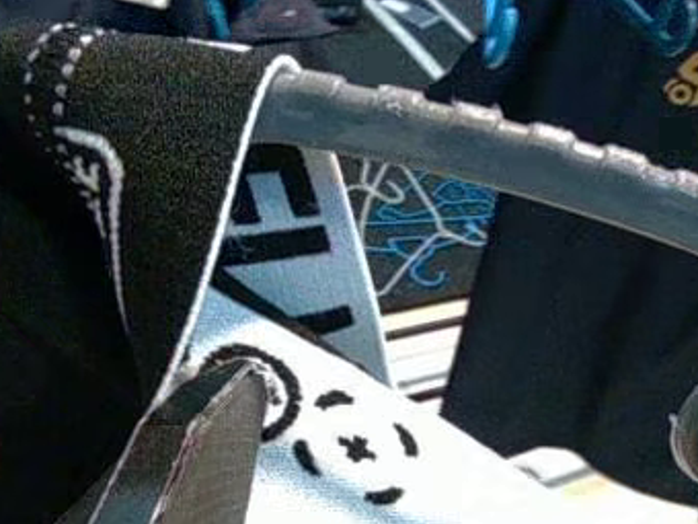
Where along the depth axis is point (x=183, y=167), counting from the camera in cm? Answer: 10.9 cm
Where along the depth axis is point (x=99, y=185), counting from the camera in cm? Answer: 11.5 cm
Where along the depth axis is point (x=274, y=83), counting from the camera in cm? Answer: 10.7 cm
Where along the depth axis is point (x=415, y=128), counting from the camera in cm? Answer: 10.6 cm
